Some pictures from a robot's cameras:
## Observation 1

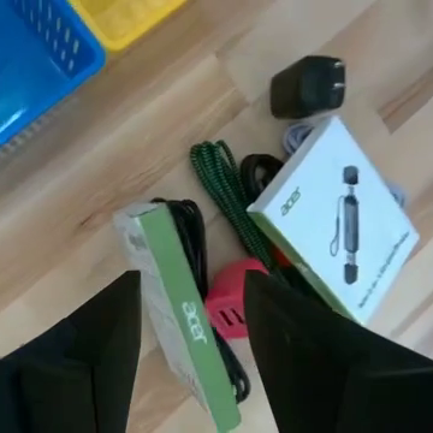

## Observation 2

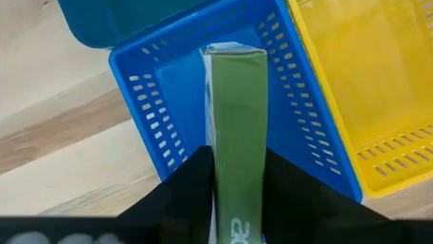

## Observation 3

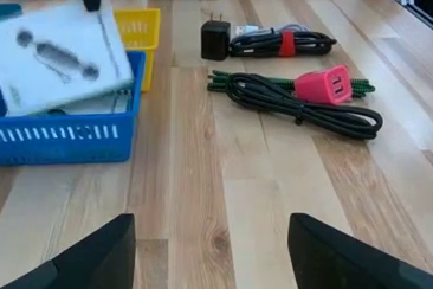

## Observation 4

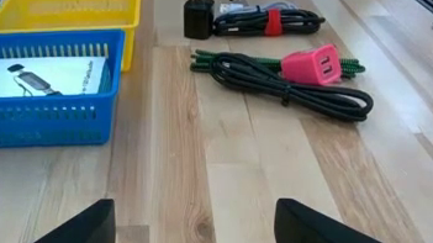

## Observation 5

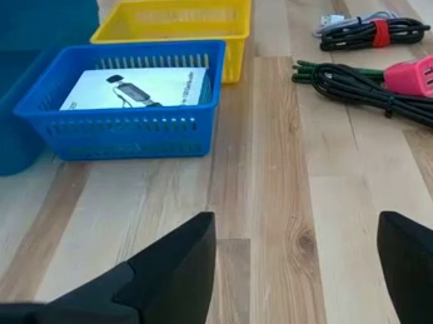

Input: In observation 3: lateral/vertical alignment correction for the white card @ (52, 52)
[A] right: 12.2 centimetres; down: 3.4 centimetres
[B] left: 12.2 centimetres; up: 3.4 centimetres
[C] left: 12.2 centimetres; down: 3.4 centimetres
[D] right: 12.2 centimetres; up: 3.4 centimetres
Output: B
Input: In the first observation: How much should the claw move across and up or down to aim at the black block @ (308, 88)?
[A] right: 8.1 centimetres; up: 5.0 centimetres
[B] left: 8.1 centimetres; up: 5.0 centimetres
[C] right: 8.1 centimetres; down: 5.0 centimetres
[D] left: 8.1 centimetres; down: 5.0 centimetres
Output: A
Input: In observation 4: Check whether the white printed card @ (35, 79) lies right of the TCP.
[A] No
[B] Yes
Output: A
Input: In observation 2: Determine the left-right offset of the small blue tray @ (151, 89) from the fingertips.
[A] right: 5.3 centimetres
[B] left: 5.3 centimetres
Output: B
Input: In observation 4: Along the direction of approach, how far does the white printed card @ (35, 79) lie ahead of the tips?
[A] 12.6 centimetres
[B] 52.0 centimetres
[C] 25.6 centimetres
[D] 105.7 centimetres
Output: C
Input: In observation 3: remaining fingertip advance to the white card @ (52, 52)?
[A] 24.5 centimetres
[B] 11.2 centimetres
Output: A
